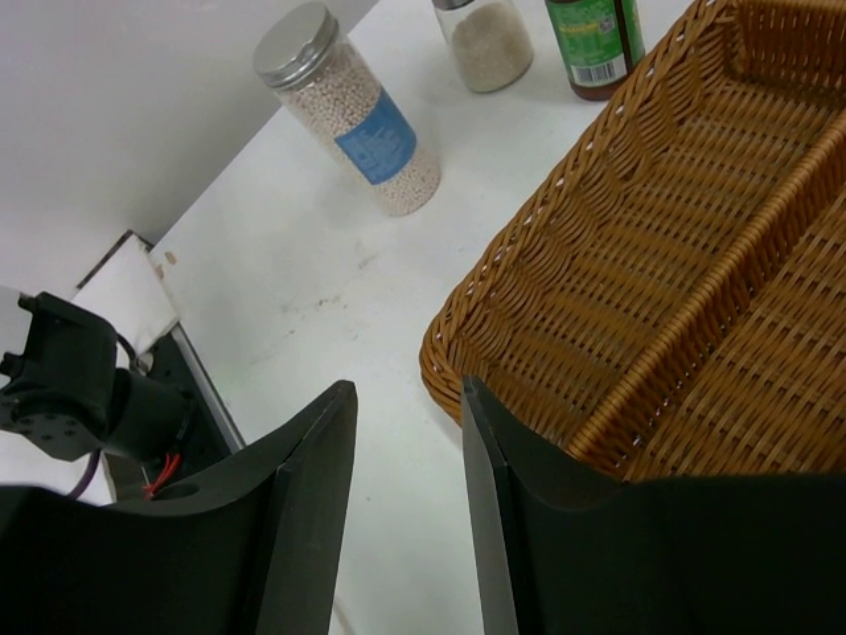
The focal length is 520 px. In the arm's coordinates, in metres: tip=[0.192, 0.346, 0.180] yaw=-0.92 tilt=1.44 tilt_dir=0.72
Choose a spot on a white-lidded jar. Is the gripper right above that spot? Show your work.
White-lidded jar: pixel (304, 58)
Where the gripper would land: (558, 500)
Error right in the image ≈ -0.075 m
Error up in the image ≈ 0.230 m
Image right, in the arm's axes = (cos(yaw), sin(yaw)) = (cos(-0.92), sin(-0.92)) = (0.606, -0.796)
Image up, in the arm's axes = (-sin(yaw), cos(yaw)) = (0.796, 0.606)
Move = error right · image right + error up · image up = -0.075 · (0.606, -0.796) + 0.230 · (0.796, 0.606) = (0.138, 0.199) m
New position = tip + move = (0.192, 0.346) + (0.138, 0.199) = (0.330, 0.545) m
Distance to move = √(0.138² + 0.199²) = 0.242 m
Lined up (within 0.02 m)? 0.242 ≥ 0.02, so no
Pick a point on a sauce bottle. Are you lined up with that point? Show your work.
Sauce bottle: pixel (598, 32)
Where the gripper would land: (558, 500)
Error right in the image ≈ 0.082 m
Error up in the image ≈ 0.259 m
Image right, in the arm's axes = (cos(yaw), sin(yaw)) = (cos(-0.92), sin(-0.92)) = (0.606, -0.796)
Image up, in the arm's axes = (-sin(yaw), cos(yaw)) = (0.796, 0.606)
Move = error right · image right + error up · image up = 0.082 · (0.606, -0.796) + 0.259 · (0.796, 0.606) = (0.256, 0.092) m
New position = tip + move = (0.192, 0.346) + (0.256, 0.092) = (0.448, 0.438) m
Distance to move = √(0.256² + 0.092²) = 0.272 m
Lined up (within 0.02 m)? 0.272 ≥ 0.02, so no
